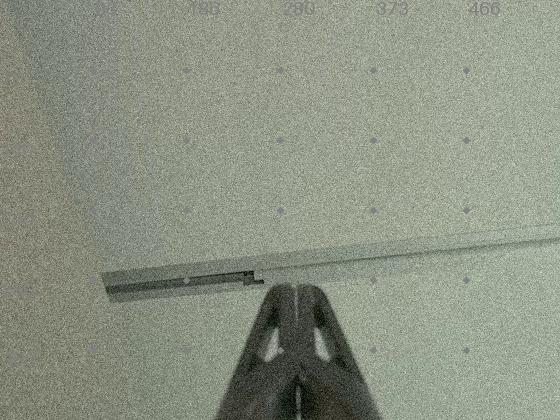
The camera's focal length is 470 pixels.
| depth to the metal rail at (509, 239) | 29.7 in. |
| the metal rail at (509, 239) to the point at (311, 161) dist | 13.9 in. |
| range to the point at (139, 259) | 29.8 in. |
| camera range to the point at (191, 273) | 30.6 in. |
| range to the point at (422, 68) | 25.9 in. |
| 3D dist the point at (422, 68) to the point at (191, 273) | 18.3 in. |
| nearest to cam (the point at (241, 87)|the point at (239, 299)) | The point at (241, 87). |
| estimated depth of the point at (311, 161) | 27.8 in. |
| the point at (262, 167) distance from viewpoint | 27.8 in. |
